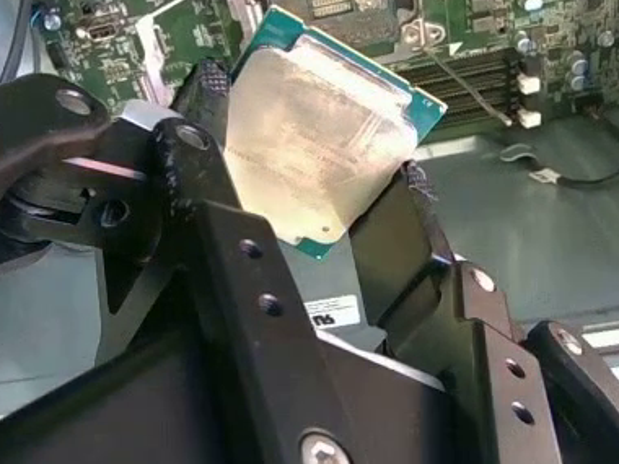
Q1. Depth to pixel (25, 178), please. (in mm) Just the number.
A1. 95

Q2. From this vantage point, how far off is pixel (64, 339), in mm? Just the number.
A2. 293

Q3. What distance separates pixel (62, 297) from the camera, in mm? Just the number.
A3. 319

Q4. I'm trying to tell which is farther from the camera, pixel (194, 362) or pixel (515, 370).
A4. pixel (515, 370)

